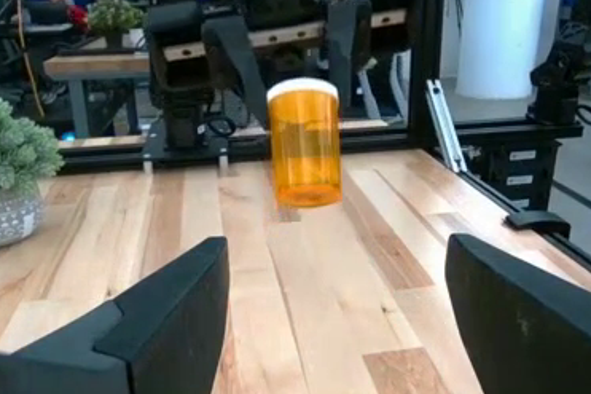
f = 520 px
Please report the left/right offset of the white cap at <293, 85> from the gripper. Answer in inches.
0.5 inches to the left
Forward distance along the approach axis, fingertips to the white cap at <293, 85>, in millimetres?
about 206 millimetres
